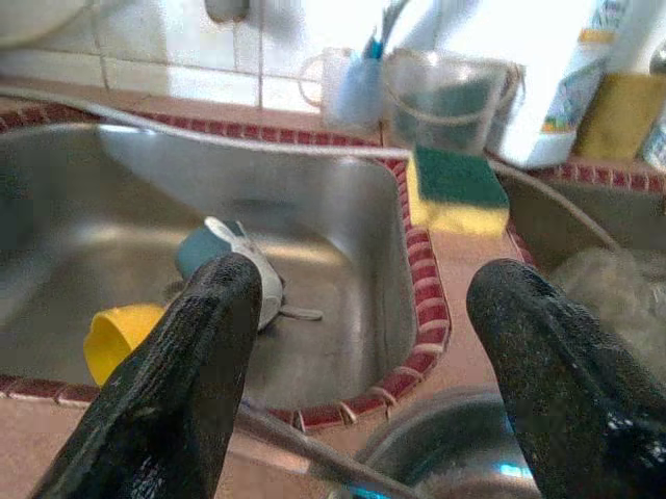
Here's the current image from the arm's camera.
camera to point 545,481 distance pls

~0.072 metres

From where the camera sits, does the teal rabbit cup at 198,251 lie nearer than point 416,205?

Nope

Is the camera more than 0.31 metres away from point 219,32?

Yep

Is it point 154,385 or point 271,310 that's farther from the camera?

Point 271,310

Which sits in front relative to the camera, point 595,107 or point 430,277?

Point 430,277

What is the direct line distance between point 416,205 and the teal rabbit cup at 198,251?

~0.212 metres

